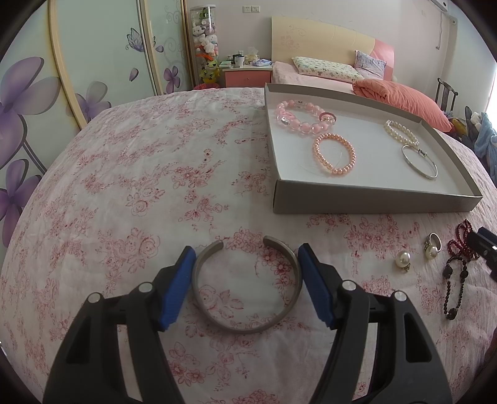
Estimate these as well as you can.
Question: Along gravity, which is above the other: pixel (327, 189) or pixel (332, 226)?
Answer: pixel (327, 189)

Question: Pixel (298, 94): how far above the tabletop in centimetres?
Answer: 2.1

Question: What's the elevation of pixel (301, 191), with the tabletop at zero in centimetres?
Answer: 2.8

